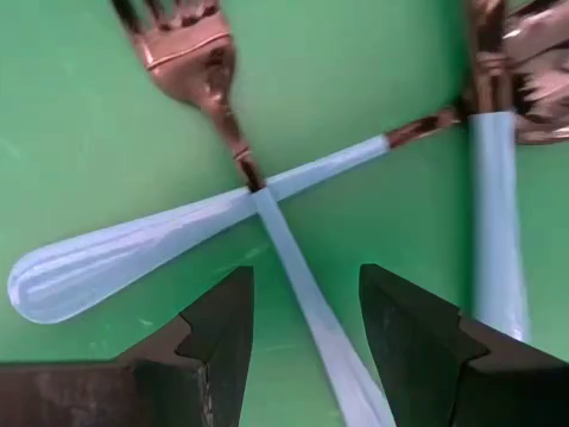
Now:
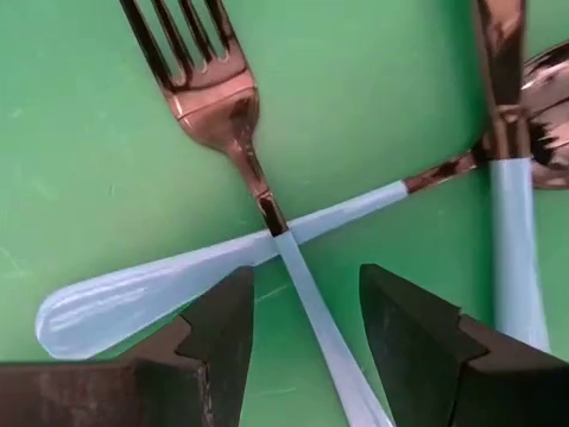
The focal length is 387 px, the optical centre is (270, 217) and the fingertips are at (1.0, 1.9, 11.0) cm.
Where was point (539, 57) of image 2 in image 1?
[525, 6]
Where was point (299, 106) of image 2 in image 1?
[277, 57]
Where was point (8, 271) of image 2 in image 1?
out of view
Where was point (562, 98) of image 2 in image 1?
[547, 46]
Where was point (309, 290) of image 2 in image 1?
[290, 249]
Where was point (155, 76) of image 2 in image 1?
[122, 22]
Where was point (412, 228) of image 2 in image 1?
[393, 184]
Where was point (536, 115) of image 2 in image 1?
[518, 66]
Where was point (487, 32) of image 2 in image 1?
out of view
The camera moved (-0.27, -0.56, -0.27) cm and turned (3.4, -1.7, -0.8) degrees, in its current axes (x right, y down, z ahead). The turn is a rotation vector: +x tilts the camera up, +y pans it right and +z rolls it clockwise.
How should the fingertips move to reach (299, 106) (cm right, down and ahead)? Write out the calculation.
In image 1: (277, 57)
Lens distortion: small
Corrected for the turn = (277, 57) rotated by (-3.4, 1.7, 0.8) degrees = (290, 83)
Disparity in y = 83 − 106 = -23 px
Pixels from centre = 83 − 217 = -134 px
Depth = (focal length × move down − pixels from centre × move ahead) ÷ disparity = (387 × (-0.56) − (-134) × (-0.27)) ÷ (-23) = (-216.72 − 36.18) ÷ (-23) = -252.9 ÷ (-23) = 11.0 cm
Right of the camera = (x − centre x) × depth ÷ focal length = (299 − 270) × 11.0 ÷ 387 = 0.8 cm
Down from the camera = (y − centre y) × depth ÷ focal length = (106 − 217) × 11.0 ÷ 387 = -3.2 cm
Offset = (right, down, depth) − fingertips = (0.8, -3.2, 11.0) − (1.0, 1.9, 11.0) = (-0.2, -5.1, 0.0) cm
Would the fingertips close on that exact spot? no
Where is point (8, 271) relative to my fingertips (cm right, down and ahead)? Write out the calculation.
In image 1: out of view, so can't triangulate
Estimated depth ≈ 10.5 cm
Right of the camera = (x − centre x) × depth ÷ focal length = (8 − 270) × 10.5 ÷ 387 = -7.1 cm
Down from the camera = (y − centre y) × depth ÷ focal length = (271 − 217) × 10.5 ÷ 387 = 1.5 cm
Offset = (right, down, depth) − fingertips = (-7.1, 1.5, 10.5) − (1.0, 1.9, 11.0) = (-8.1, -0.4, -0.5) cm
Would the fingertips close on that exact spot? no
